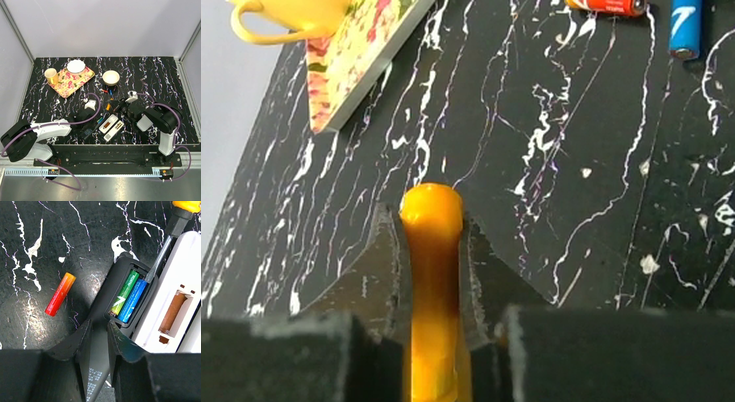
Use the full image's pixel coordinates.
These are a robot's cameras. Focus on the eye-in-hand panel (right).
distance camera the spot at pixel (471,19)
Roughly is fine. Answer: 32 centimeters
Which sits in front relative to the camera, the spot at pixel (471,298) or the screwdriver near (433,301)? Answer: The spot at pixel (471,298)
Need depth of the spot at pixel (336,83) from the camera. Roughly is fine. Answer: 46 centimeters
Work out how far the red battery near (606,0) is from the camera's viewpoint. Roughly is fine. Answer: 22 centimeters
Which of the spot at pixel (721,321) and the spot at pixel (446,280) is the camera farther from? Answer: The spot at pixel (446,280)
